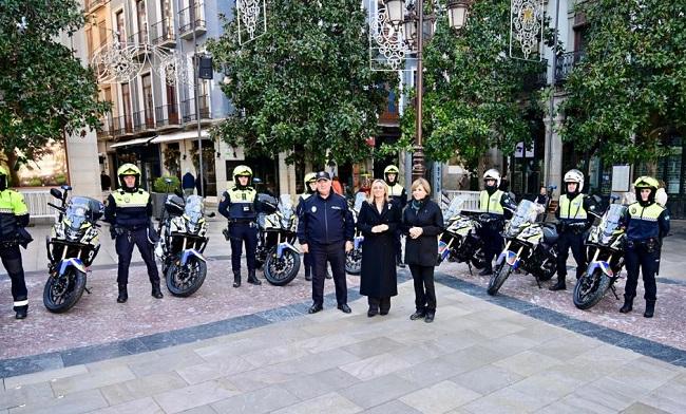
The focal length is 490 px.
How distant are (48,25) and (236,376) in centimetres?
1031

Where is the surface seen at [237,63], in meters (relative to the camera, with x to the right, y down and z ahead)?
(-2.96, -4.03, 13.74)

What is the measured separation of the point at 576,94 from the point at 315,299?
9.78 meters

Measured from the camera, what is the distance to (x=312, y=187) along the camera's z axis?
7758 mm

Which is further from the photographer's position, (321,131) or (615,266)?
(321,131)

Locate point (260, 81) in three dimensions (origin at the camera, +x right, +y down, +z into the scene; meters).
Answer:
(-2.29, -3.45, 13.47)

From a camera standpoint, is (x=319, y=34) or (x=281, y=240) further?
(x=319, y=34)

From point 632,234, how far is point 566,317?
48.2 inches

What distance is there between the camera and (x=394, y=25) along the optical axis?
10.2m

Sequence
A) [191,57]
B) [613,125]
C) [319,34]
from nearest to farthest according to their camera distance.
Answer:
[613,125] → [319,34] → [191,57]

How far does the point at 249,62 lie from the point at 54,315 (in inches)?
375

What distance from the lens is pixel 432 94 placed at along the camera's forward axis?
14.1 metres

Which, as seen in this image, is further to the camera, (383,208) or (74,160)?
(74,160)

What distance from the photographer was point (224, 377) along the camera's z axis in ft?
13.4

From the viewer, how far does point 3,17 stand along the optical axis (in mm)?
9844

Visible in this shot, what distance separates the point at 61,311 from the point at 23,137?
645 cm

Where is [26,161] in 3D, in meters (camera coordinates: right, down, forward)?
(-7.44, -1.08, 11.49)

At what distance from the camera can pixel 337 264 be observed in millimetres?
5781

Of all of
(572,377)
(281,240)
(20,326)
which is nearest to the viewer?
(572,377)

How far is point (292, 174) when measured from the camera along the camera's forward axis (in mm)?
21266

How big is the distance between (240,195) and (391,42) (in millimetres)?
6454

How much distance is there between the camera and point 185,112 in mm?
22625

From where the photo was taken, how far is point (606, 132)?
11398mm
